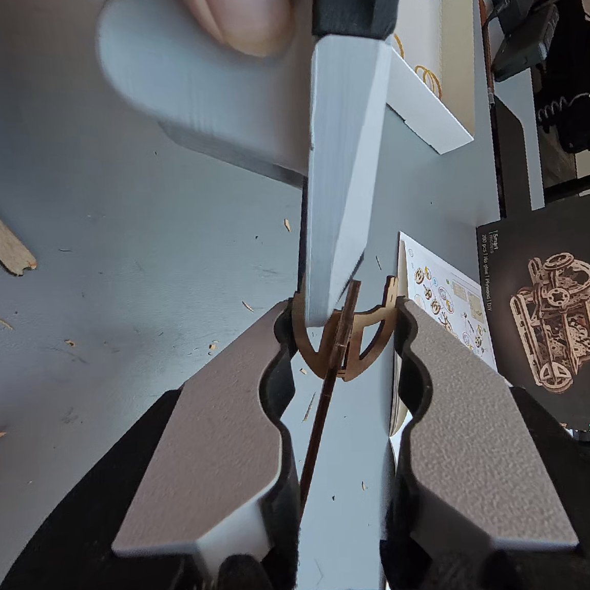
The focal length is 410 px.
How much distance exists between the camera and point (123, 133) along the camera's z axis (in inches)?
7.53

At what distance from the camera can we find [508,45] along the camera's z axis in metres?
0.506

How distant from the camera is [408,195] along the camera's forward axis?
331mm

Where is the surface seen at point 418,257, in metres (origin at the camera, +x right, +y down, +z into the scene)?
(0.101, -0.028, 0.320)

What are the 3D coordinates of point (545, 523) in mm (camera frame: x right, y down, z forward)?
(40, 36, 57)

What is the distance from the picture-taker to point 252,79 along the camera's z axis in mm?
96

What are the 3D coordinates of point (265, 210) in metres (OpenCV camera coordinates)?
(-0.012, -0.043, 0.233)

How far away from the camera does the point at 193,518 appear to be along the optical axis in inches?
2.60

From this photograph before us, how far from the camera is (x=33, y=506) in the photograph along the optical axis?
14.5 cm

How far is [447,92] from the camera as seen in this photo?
388 mm

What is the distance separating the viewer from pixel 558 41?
1714mm

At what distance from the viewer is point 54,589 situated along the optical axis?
0.059m
